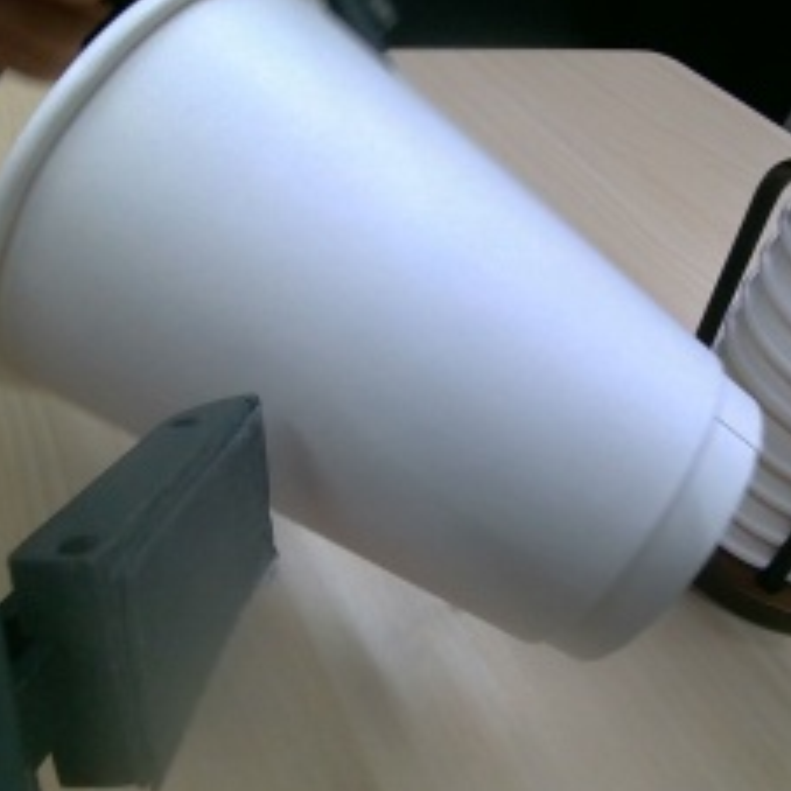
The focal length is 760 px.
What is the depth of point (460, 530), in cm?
11.4
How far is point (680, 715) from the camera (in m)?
0.213
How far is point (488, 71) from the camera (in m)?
0.557
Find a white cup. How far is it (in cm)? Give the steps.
Position in the image: (260, 236)
Endpoints: (36, 116), (747, 477)
Size in pixels = √((747 - 36)² + (477 - 116)²) = 797 px
True size ≈ 11.1 cm
Depth = focal length × true size / size in pixels = 760 × 11.1 / 797 = 10.6 cm
